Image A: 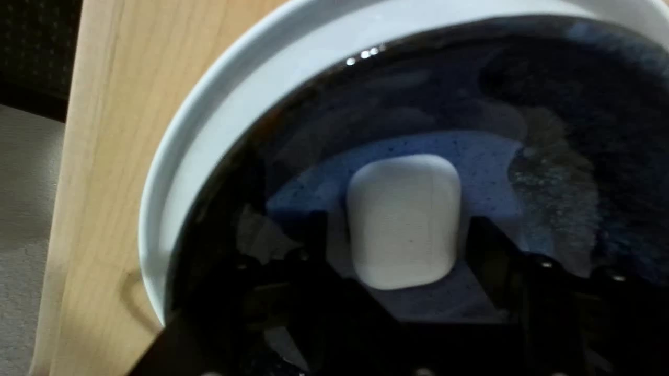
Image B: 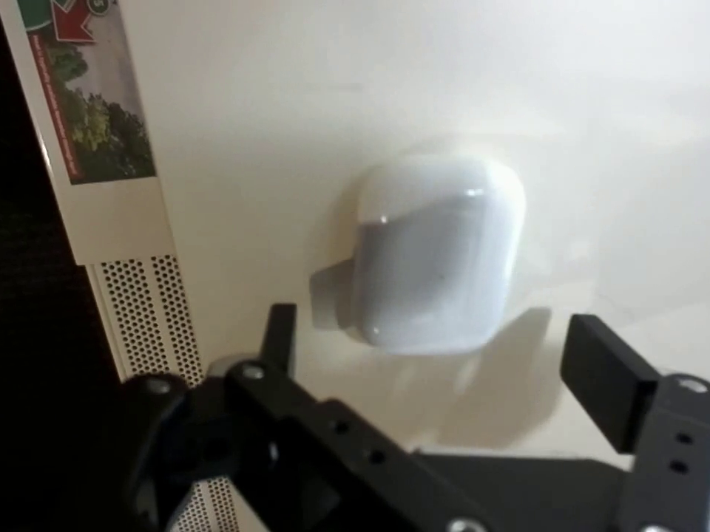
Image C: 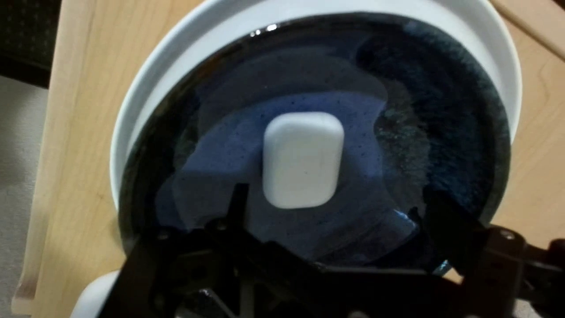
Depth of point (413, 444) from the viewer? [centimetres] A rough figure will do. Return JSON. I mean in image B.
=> {"value_cm": 19}
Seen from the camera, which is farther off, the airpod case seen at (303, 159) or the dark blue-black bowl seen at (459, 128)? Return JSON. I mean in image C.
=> {"value": "airpod case"}
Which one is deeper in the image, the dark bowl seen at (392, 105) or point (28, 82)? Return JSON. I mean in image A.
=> {"value": "point (28, 82)"}
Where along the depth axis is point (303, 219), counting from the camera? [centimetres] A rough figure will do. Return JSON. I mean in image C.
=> {"value_cm": 22}
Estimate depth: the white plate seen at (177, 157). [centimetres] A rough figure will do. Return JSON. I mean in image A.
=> {"value_cm": 14}
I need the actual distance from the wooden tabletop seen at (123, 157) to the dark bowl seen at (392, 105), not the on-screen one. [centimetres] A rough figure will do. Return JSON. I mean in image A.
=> {"value_cm": 11}
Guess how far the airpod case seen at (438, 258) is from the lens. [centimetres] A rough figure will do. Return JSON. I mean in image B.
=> {"value_cm": 15}
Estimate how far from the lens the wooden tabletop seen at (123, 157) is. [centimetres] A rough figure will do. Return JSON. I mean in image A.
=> {"value_cm": 16}
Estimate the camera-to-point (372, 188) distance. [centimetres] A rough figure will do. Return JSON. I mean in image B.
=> {"value_cm": 15}
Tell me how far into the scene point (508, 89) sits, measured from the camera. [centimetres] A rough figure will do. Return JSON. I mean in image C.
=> {"value_cm": 20}
